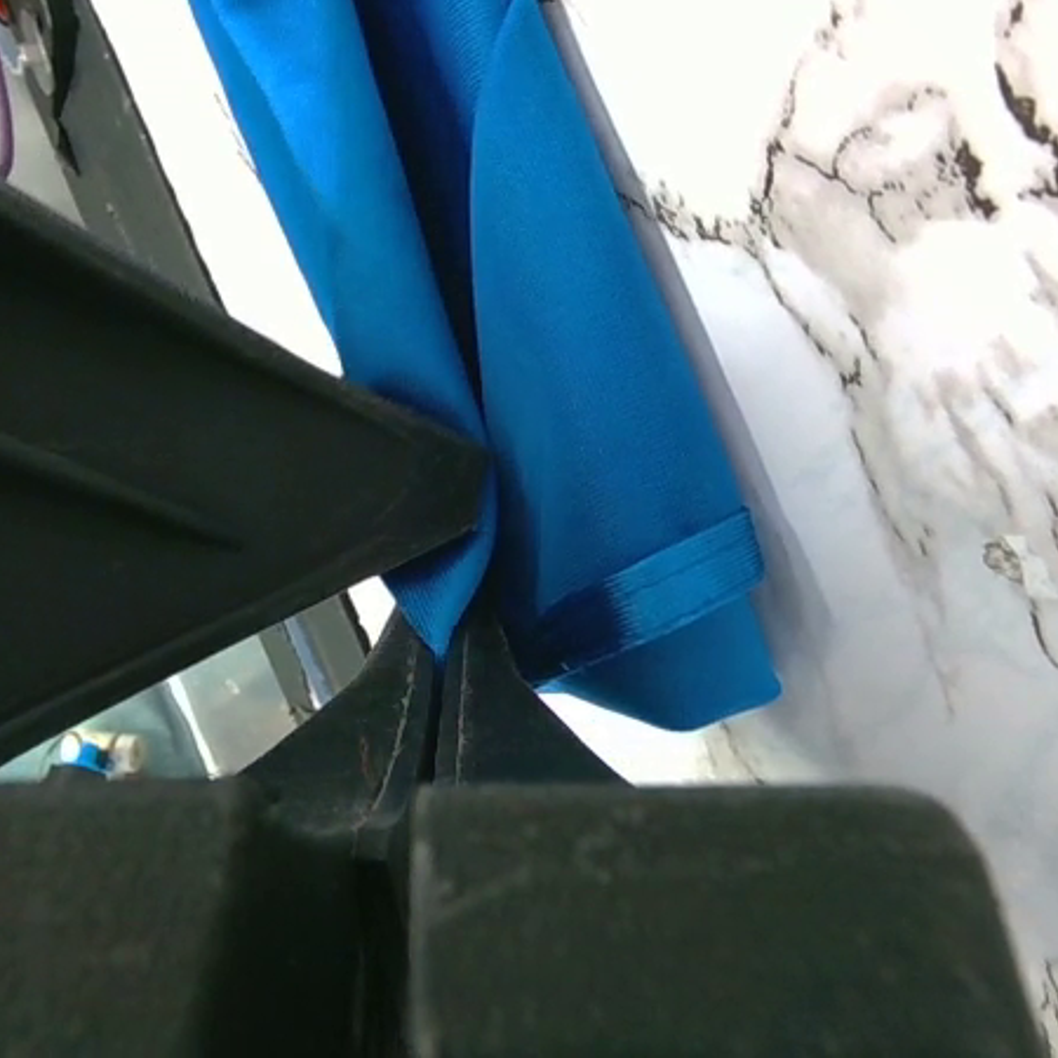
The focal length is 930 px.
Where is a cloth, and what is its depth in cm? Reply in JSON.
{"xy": [412, 118], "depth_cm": 13.4}
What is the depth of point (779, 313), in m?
0.10
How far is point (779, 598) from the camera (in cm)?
12.2
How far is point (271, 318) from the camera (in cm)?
25.7
